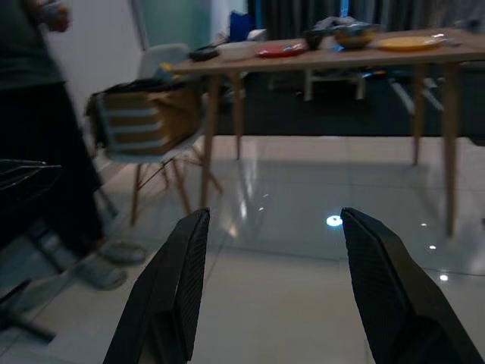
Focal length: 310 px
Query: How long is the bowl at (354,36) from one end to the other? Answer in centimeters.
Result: 13.7 centimetres.
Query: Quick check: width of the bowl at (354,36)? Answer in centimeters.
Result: 8.7 centimetres.
